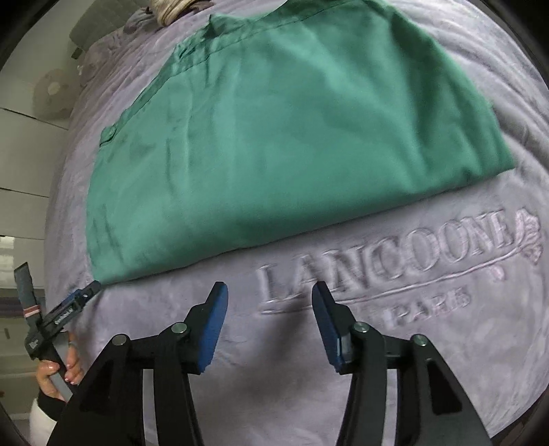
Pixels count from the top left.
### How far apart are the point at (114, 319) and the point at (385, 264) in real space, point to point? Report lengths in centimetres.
About 33.7 centimetres.

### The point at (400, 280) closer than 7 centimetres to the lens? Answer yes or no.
No

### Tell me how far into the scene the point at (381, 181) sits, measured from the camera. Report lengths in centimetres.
About 10.4 centimetres from the camera.

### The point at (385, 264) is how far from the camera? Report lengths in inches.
I'd say 4.6 inches.

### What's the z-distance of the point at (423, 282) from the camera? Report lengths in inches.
That's 4.0 inches.

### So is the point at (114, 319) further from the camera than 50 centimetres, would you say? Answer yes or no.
No

